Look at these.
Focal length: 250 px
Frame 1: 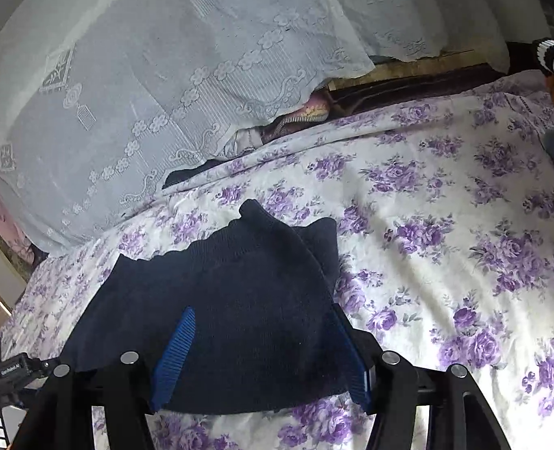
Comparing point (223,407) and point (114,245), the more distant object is point (114,245).
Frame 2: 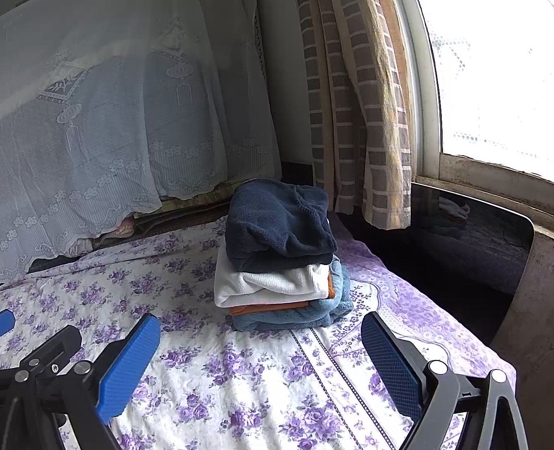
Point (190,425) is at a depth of 22.2cm.
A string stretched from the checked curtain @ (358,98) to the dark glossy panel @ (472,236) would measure 61.1cm.
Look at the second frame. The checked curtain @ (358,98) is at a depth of 46.8cm.
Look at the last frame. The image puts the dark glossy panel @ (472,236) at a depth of 67.3cm.
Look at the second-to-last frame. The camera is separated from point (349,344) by 8.6cm.
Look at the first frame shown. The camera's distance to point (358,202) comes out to 25.8cm.
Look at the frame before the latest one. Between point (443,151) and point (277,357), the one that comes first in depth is point (277,357).
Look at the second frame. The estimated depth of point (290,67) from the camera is 77.5cm.
